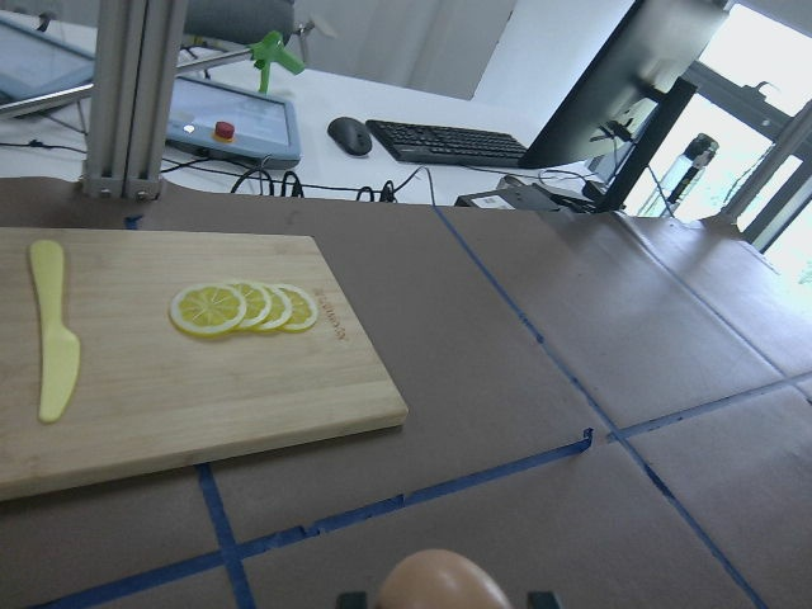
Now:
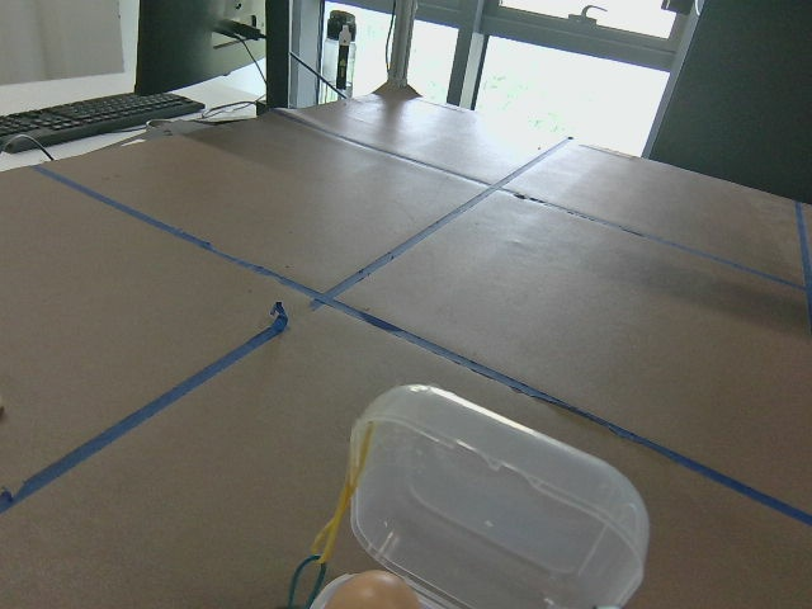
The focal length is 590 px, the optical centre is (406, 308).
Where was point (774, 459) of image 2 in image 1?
out of view
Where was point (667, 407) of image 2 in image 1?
out of view
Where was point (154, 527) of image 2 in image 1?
out of view
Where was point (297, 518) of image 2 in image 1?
out of view
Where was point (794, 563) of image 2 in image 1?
out of view
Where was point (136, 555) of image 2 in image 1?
out of view
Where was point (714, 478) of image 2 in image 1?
out of view
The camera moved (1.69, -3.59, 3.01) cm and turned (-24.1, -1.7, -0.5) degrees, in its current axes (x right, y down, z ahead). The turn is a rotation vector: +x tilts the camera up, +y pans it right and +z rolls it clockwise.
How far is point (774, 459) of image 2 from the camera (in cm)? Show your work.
Same point in image 1: out of view, so can't triangulate
Depth ≈ 47.9 cm
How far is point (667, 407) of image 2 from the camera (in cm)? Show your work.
Same point in image 1: out of view, so can't triangulate
Depth ≈ 48.7 cm
